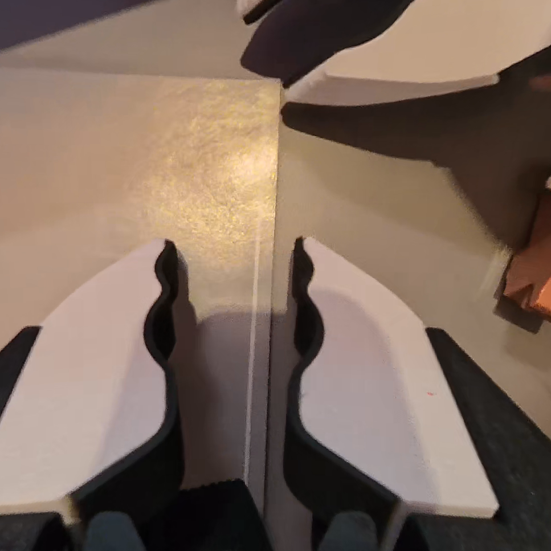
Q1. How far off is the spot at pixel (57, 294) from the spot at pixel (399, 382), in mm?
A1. 113 millimeters

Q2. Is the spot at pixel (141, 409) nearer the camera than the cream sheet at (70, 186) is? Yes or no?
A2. yes

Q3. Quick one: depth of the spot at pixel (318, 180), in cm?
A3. 15.5 centimeters

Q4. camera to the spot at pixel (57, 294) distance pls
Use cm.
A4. 14.5 centimeters

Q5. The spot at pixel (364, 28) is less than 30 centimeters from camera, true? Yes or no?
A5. yes

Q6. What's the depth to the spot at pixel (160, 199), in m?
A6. 0.148 meters

